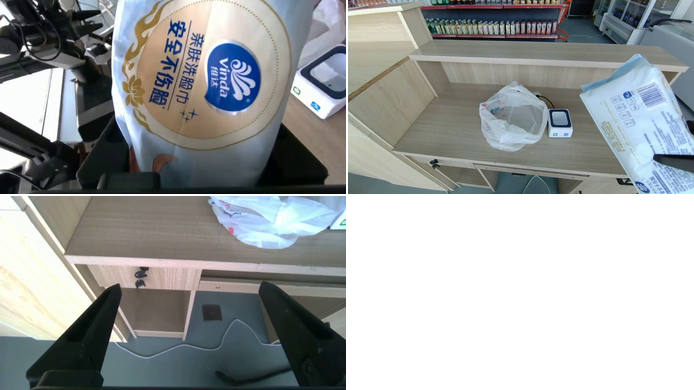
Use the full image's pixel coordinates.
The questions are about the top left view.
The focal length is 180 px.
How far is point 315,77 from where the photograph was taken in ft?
1.126

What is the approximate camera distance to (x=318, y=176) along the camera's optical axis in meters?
0.066

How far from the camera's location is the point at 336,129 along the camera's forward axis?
13.54 inches

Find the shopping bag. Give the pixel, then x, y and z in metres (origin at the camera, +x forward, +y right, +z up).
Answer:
[330,16], at (0.360, 0.326, 0.166)

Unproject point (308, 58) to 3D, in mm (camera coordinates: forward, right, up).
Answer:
(357, 280, 79)

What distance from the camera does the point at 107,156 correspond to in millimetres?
76

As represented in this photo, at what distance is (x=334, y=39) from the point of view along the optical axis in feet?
1.156

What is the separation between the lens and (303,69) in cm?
35.9

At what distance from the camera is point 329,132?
345 mm

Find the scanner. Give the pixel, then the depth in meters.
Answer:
[324, 85], 0.328 meters

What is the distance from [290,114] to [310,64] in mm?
112

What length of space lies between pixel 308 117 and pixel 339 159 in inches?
3.53

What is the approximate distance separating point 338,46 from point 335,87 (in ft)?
0.318

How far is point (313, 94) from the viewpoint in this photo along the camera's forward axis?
33.4 cm

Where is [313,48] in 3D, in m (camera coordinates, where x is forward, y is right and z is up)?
(0.352, 0.284, 0.097)

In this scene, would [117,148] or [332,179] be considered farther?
[332,179]
